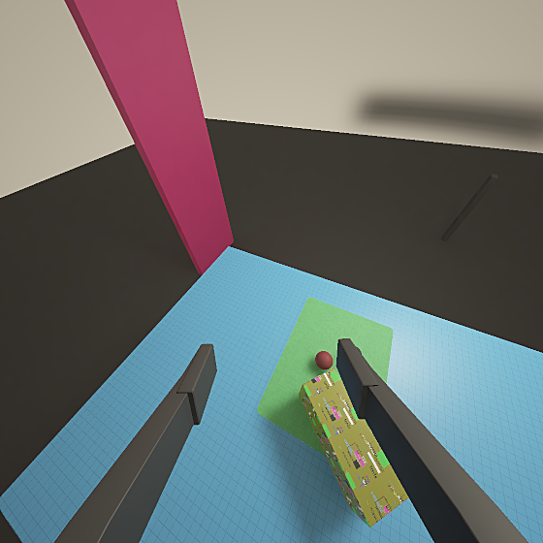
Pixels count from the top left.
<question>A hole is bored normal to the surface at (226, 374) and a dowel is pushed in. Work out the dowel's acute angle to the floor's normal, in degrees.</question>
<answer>approximately 0 deg</answer>
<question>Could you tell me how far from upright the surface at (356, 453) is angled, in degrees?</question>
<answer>approximately 90 deg</answer>
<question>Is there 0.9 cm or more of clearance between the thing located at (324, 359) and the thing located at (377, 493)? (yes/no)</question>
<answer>yes</answer>
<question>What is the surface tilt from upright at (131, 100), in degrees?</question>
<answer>approximately 0 deg</answer>
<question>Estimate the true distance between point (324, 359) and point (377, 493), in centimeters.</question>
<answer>approximately 20.2 cm</answer>
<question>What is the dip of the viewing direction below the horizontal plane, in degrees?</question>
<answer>approximately 50 deg</answer>
